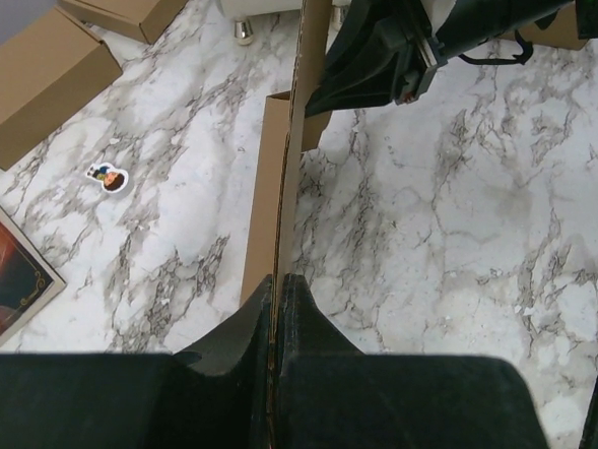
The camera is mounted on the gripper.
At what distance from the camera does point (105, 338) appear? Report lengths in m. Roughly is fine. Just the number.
0.39
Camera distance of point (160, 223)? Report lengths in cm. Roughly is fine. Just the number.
43
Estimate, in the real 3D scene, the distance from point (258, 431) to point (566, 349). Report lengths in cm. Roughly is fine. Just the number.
41
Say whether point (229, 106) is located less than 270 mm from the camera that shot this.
No
